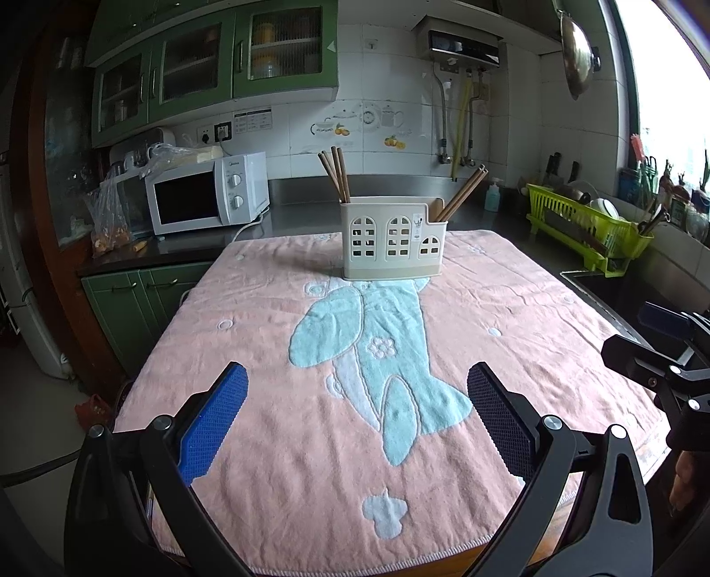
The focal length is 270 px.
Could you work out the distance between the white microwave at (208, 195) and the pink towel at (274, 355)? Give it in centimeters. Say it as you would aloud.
Seventy-five centimetres

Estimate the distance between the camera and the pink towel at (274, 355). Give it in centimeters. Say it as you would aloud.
Thirty-three centimetres

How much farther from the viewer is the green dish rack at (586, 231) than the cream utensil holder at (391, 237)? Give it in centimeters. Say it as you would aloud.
Twelve centimetres

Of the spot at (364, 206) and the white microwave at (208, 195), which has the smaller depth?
The spot at (364, 206)

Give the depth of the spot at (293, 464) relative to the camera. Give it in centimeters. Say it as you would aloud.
Twenty-one centimetres

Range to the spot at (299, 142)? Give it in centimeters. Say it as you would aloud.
One hundred nine centimetres

